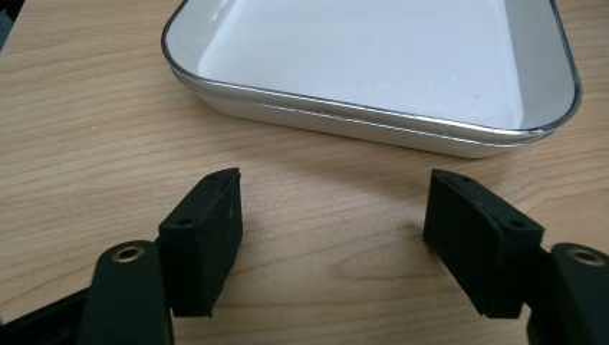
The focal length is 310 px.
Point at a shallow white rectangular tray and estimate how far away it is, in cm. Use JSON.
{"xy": [374, 65], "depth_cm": 14.2}
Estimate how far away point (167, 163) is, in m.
0.121
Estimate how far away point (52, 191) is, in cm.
11.4
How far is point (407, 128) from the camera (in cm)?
10.3
